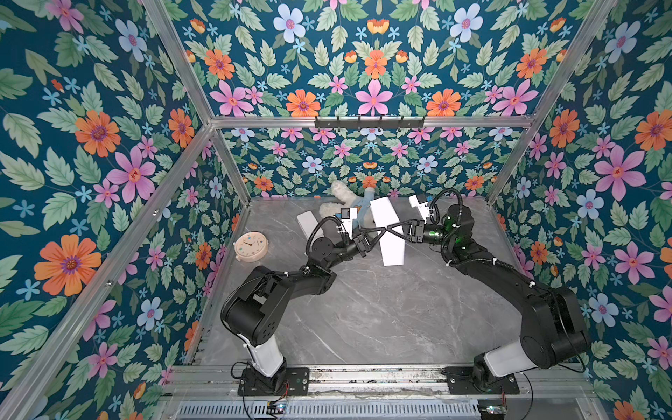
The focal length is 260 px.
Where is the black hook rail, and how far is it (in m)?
(338, 124), 0.935 m
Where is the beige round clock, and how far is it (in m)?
(250, 246), 1.023 m
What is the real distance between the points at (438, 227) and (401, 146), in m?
0.476
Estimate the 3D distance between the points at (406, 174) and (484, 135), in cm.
33.7
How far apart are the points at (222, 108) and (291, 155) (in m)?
0.291
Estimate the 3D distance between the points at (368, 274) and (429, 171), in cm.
54.0
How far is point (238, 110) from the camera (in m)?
0.924
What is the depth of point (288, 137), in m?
1.016
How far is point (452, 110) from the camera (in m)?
0.930
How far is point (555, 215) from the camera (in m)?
0.880
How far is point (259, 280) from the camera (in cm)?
50.9
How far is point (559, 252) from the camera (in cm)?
86.6
